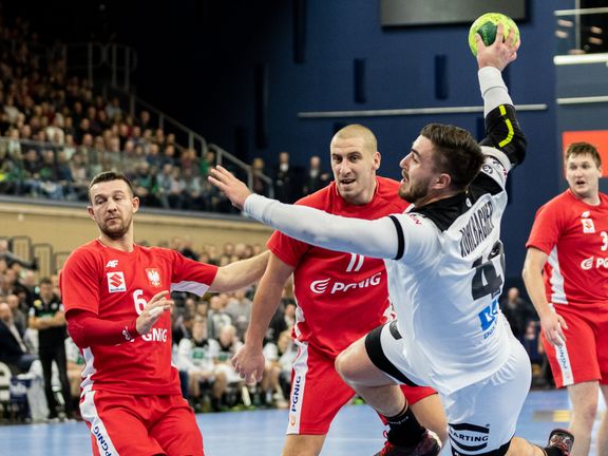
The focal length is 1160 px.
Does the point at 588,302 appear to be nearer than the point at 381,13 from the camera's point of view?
Yes

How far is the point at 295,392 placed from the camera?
6368 mm

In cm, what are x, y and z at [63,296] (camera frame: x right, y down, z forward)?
(-122, 34, 590)

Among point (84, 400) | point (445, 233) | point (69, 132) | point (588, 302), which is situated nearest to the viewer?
point (445, 233)

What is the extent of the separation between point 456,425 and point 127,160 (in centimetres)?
1865

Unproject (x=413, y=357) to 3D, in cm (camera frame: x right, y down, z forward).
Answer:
(50, 59, 526)

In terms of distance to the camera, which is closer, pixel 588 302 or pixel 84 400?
pixel 84 400

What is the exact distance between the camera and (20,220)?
21385 millimetres

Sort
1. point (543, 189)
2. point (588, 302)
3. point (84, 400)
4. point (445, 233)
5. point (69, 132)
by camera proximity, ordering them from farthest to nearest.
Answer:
point (543, 189) > point (69, 132) > point (588, 302) > point (84, 400) > point (445, 233)

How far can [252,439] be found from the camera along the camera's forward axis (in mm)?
12773

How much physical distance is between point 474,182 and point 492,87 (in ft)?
1.99

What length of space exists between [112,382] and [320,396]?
113 cm

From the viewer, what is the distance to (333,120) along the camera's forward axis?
31709 millimetres

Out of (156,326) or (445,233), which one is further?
(156,326)

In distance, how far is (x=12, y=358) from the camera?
1563 cm

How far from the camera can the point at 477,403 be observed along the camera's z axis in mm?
5229

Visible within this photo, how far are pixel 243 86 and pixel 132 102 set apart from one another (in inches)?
146

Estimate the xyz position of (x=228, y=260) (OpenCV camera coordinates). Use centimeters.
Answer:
(-140, 60, 2149)

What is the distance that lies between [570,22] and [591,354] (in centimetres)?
1928

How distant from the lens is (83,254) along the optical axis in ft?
19.6

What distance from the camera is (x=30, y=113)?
23.7 m

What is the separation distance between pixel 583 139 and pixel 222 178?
2263cm

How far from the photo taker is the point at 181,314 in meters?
18.4
